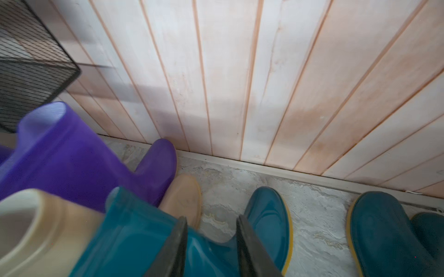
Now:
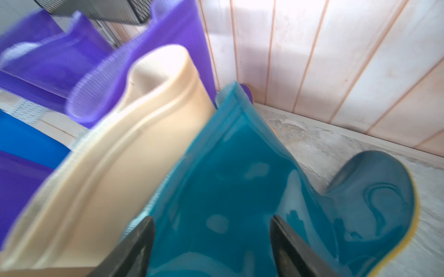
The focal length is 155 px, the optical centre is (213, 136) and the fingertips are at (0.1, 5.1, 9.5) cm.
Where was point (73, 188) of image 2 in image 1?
out of view
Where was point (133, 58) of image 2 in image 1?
out of view
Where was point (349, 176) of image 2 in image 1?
[251, 211]
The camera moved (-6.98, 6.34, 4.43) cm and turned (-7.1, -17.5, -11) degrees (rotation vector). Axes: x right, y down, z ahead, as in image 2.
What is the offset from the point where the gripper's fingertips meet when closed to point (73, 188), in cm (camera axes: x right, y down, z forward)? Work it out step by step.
Match in image 1: out of view, so can't triangulate
Depth ≈ 8.9 cm
Right of the camera ≈ -8.0 cm
Down from the camera ≈ 2.8 cm
Offset = (right, down, depth) − fingertips = (-8.0, 2.8, 8.9) − (0.1, 5.1, 9.5) = (-8.1, -2.3, -0.6) cm
Between the fingers? no
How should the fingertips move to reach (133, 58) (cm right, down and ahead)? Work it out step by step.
Match in image 1: out of view, so can't triangulate
Depth ≈ 12.1 cm
Right of the camera ≈ -6.2 cm
Down from the camera ≈ -5.7 cm
Offset = (right, down, depth) − fingertips = (-6.2, -5.7, 12.1) − (0.1, 5.1, 9.5) = (-6.3, -10.8, 2.6) cm
Between the fingers? no
